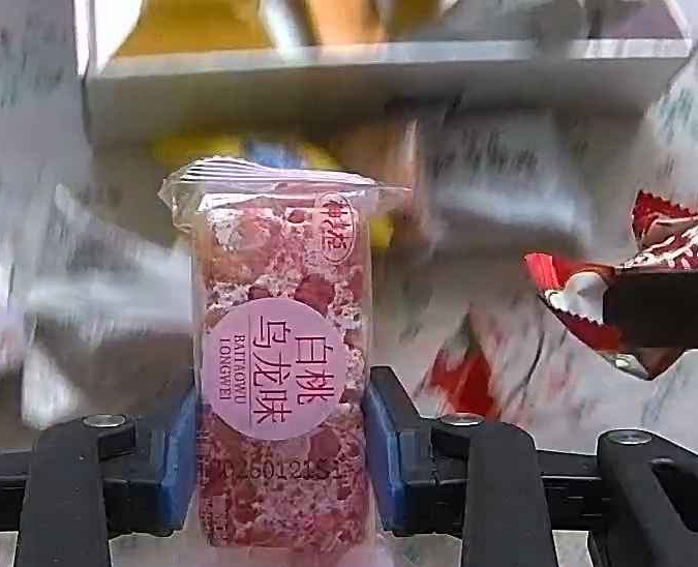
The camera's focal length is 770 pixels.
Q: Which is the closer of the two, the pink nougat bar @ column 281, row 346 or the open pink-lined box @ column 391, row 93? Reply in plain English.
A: It's the pink nougat bar.
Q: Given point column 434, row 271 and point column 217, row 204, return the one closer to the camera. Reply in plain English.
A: Point column 217, row 204, by the look of it.
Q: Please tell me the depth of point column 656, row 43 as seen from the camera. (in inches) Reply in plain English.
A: It's 11.6 inches away.
